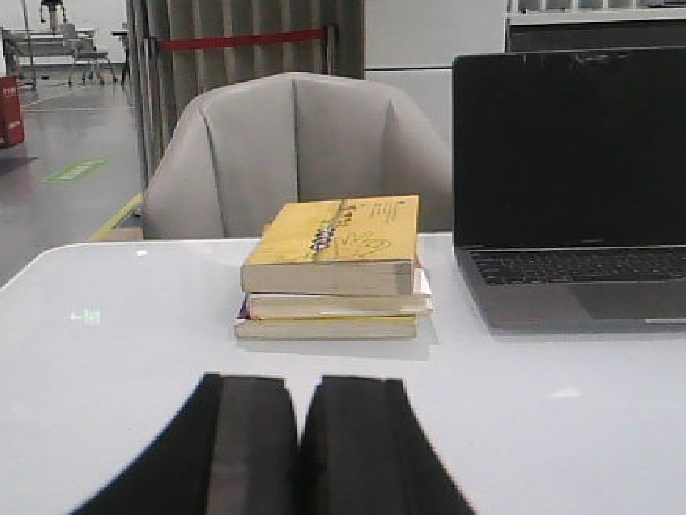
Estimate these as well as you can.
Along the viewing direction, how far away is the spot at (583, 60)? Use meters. Approximately 0.81 m
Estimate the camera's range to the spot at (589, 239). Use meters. Approximately 0.83 m
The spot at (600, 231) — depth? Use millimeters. Approximately 833 mm
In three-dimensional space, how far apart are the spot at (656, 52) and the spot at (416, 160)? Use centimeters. Approximately 39 cm
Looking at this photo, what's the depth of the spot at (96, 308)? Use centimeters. Approximately 72 cm
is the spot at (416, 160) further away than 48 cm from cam Yep
